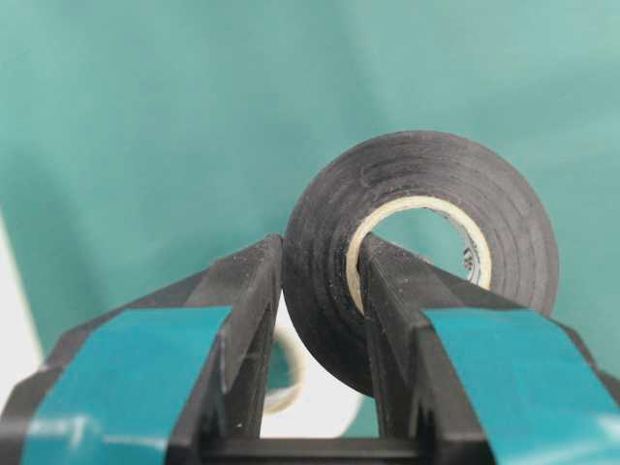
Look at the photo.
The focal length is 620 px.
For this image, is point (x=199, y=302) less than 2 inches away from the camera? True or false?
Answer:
False
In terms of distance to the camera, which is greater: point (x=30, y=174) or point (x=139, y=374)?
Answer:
Probably point (x=30, y=174).
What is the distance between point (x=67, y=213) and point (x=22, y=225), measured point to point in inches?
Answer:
Just about 0.8 inches.
